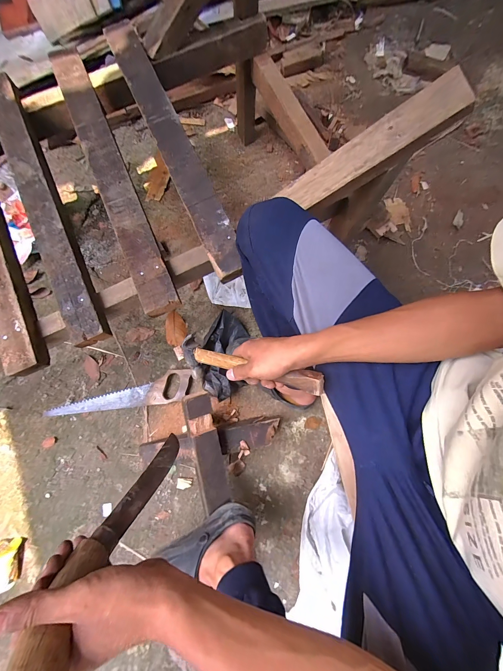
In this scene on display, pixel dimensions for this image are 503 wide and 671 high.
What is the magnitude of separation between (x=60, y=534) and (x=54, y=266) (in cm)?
69.7

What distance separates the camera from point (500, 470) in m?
0.223

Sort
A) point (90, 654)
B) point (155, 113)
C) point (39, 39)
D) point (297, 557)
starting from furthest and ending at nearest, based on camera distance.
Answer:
point (39, 39) > point (297, 557) > point (155, 113) > point (90, 654)

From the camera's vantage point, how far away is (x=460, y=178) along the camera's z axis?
967 mm

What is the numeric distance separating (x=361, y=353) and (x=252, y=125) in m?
0.853

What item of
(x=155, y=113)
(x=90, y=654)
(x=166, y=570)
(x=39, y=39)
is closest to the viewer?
(x=90, y=654)

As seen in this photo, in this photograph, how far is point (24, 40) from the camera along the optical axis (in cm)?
86.0

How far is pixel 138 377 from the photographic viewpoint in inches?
31.14

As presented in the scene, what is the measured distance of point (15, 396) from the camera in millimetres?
778

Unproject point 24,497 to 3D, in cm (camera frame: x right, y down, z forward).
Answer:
(-60.9, 43.6, 73.8)

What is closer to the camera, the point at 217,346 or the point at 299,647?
the point at 299,647

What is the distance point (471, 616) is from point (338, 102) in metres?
1.297

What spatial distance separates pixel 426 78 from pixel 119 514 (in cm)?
157.6

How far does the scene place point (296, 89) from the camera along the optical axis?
0.940m

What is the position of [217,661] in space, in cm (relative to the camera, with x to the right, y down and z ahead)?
(-2.6, 25.1, 21.1)

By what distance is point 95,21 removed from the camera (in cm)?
81.6

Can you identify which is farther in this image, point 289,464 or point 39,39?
point 39,39

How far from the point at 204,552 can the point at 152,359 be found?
1.598 feet

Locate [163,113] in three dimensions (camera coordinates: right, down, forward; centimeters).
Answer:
(-17.4, -43.8, 54.1)

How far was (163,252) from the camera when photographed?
0.829 meters

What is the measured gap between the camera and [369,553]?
1.048 feet

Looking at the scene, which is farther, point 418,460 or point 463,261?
point 463,261

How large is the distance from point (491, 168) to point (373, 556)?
4.256 feet
